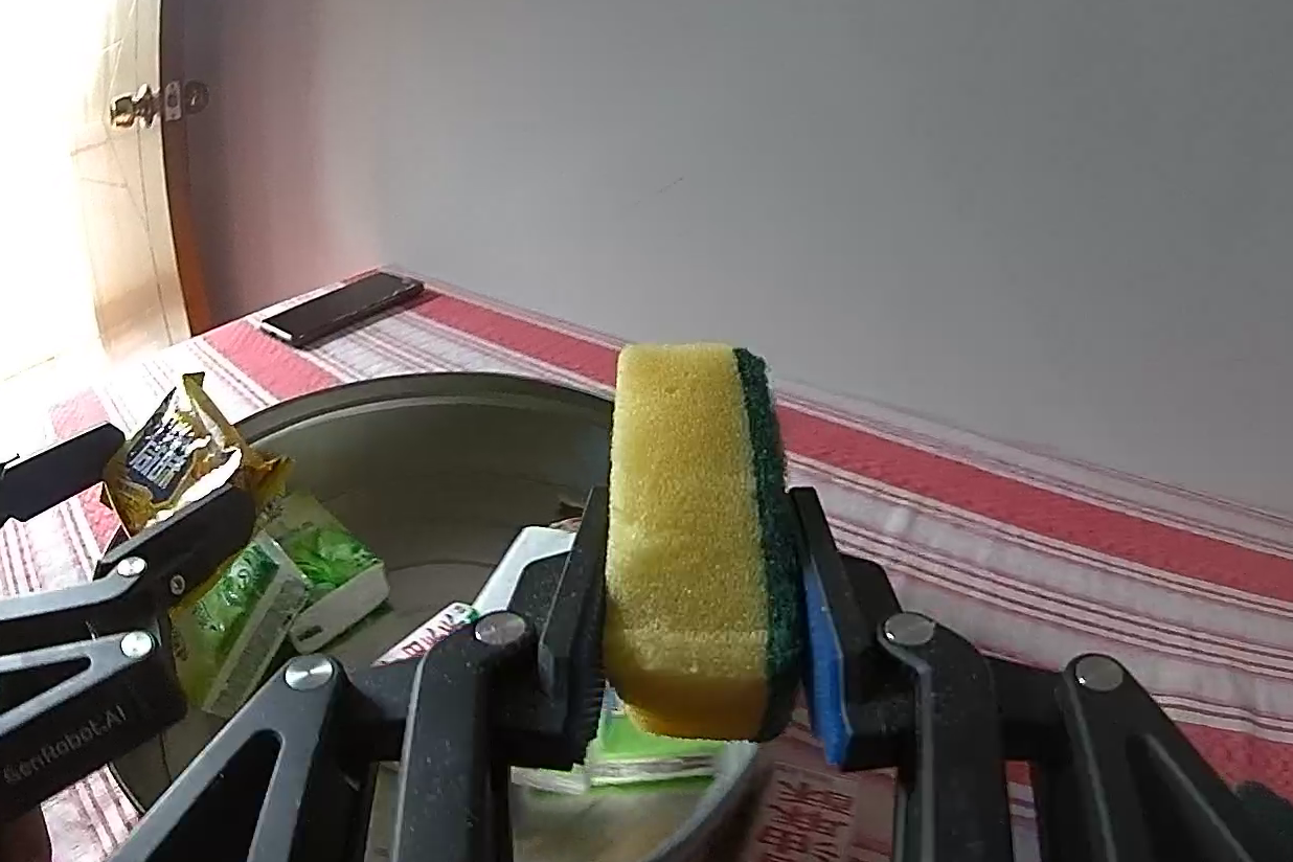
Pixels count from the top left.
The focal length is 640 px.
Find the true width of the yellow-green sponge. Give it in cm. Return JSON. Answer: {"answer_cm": 3.1}
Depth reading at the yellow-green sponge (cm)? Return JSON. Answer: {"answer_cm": 9.6}
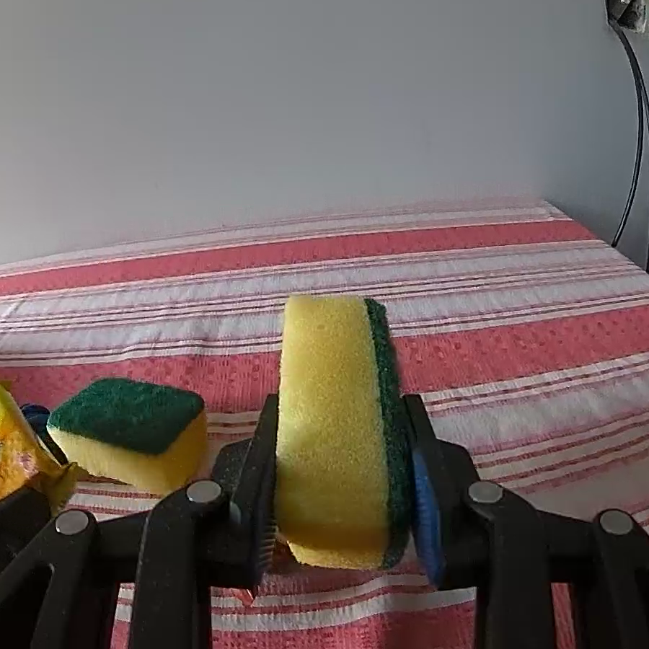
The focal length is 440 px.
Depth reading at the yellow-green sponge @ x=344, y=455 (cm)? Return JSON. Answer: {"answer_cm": 9.5}
